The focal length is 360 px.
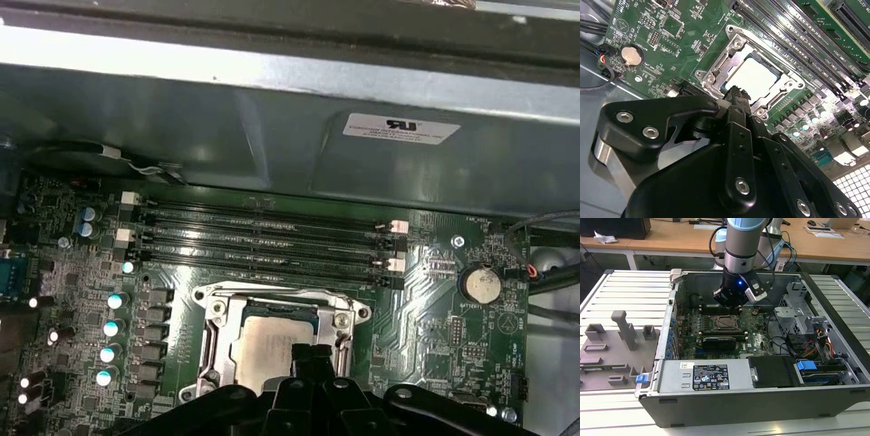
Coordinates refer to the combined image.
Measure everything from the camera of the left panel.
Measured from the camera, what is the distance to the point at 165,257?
0.206 metres

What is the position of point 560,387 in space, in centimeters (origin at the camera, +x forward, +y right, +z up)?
(21.6, 16.5, -10.0)

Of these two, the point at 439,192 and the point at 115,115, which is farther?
the point at 439,192

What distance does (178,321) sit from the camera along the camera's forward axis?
20.4 cm

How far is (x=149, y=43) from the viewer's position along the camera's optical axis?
2.50 inches

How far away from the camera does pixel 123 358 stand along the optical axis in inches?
7.93

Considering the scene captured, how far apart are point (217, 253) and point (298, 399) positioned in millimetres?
119

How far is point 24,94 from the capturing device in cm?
11.4

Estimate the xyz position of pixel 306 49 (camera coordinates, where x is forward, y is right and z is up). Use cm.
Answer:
(6.4, 0.3, 3.1)

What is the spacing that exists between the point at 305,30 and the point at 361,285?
0.164 metres

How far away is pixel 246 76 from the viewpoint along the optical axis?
0.063 metres

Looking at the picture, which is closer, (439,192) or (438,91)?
(438,91)

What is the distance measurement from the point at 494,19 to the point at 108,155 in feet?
0.530

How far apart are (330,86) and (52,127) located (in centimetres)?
13.0

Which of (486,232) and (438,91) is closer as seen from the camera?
(438,91)

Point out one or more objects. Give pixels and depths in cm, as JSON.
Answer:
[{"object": "cpu", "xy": [264, 338], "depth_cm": 19.6}, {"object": "case wall", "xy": [272, 118], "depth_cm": 10.5}, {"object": "cover", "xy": [218, 304], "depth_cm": 19.8}]

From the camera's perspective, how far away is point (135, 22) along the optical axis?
64 millimetres

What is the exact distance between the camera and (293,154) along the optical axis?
0.139 meters
